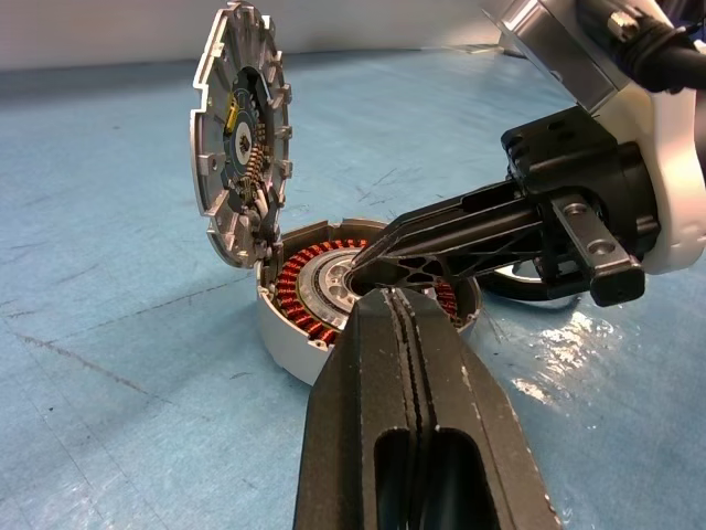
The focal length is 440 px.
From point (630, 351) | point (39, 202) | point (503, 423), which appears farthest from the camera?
point (39, 202)

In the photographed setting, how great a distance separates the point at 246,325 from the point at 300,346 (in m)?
0.053

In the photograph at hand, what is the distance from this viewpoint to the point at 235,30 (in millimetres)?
128

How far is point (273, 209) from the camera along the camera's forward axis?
0.184 meters

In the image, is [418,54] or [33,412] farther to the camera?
[418,54]

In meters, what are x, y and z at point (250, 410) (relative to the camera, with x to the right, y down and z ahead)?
(-0.039, 0.054, 0.167)

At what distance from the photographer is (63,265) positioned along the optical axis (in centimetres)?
22.5

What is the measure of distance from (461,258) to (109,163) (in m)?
0.288

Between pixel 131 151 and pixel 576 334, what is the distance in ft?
1.121

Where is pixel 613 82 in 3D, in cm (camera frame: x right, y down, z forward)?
(7.7, -5.5, 12.7)

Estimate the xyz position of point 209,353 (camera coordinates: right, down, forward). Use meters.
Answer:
(-0.061, 0.036, 0.185)

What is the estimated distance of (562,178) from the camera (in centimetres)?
14.0

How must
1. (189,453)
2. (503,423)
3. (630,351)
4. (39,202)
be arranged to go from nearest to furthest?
1. (503,423)
2. (189,453)
3. (630,351)
4. (39,202)

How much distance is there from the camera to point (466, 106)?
54.8cm

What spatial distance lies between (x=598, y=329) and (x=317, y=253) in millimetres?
152

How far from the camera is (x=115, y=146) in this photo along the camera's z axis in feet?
1.160

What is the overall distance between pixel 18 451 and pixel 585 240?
0.194 metres

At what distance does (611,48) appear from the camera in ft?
0.367

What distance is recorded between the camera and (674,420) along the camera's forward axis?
7.32 inches

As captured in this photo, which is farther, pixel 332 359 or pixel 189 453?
pixel 189 453

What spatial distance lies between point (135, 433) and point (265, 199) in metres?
0.099

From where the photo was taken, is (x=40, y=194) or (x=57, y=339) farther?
(x=40, y=194)

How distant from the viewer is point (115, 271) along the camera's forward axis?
8.79 inches
